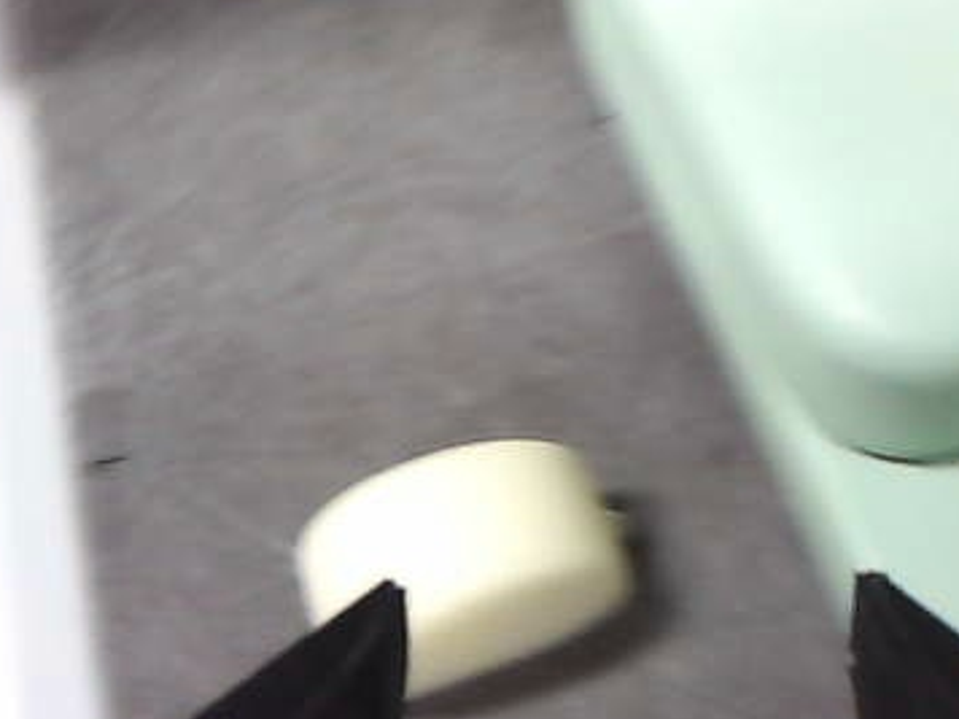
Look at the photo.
**How much reach is still needed along the approach axis to get level with the smooth bun at (467,558)? I need it in inches. Reply in plain English.**
Roughly 3.7 in.

**Estimate the left/right move needed to align the gripper with the smooth bun at (467,558). I need it in inches. Reply in plain English.**
1.2 in to the left or so.

